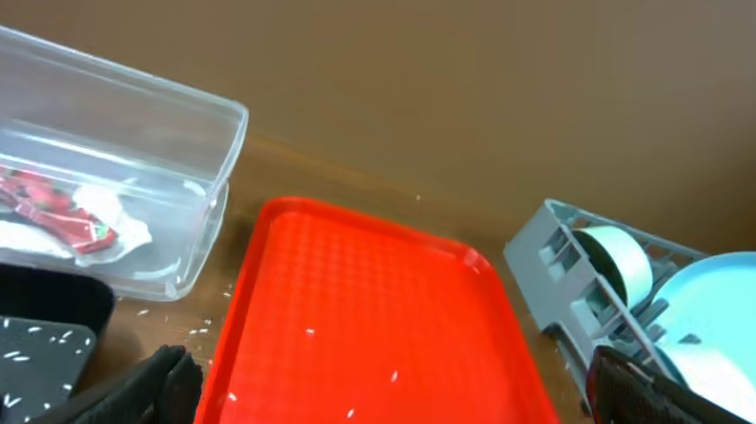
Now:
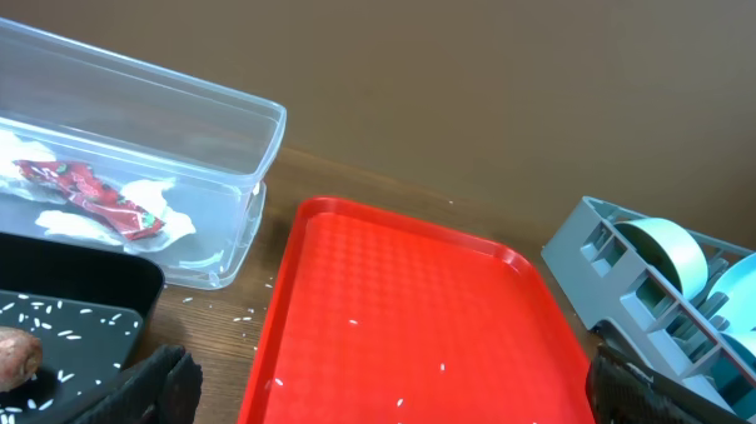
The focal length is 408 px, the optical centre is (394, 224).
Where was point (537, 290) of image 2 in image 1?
[495, 293]
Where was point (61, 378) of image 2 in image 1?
[8, 403]
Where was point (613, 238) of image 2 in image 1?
[570, 244]
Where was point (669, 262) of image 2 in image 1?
[616, 271]
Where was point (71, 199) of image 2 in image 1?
[17, 210]
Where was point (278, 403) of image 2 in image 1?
[230, 418]
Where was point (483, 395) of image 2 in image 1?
[432, 402]
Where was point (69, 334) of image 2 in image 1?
[16, 355]
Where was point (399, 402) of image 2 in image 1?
[350, 413]
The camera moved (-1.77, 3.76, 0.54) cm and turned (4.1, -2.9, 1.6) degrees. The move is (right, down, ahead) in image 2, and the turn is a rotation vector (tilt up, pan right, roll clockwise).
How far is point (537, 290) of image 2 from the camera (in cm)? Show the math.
Same point in image 1: (495, 293)
Lens distortion: small
With the camera's turn undone = (495, 293) rotated by (-4.1, 2.9, -1.6) degrees = (521, 321)
Shift in y = 321 - 290 = 31 px
Pixels from centre = 321 - 224 = 97 px
Depth = (focal length × move down - pixels from centre × move ahead) / shift = (408 × 3.76 - 97 × 0.54) / 31 = (1534.08 - 52.38) / 31 = 1481.7 / 31 = 47.8 cm
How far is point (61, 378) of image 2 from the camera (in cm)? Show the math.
Same point in image 1: (8, 403)
Lens distortion: small
With the camera's turn undone = (8, 403) rotated by (-4.1, 2.9, -1.6) degrees = (38, 440)
Shift in y = 440 - 378 = 62 px
Pixels from centre = 440 - 224 = 216 px
Depth = (focal length × move down - pixels from centre × move ahead) / shift = (408 × 3.76 - 216 × 0.54) / 62 = (1534.08 - 116.64) / 62 = 1417.44 / 62 = 22.9 cm
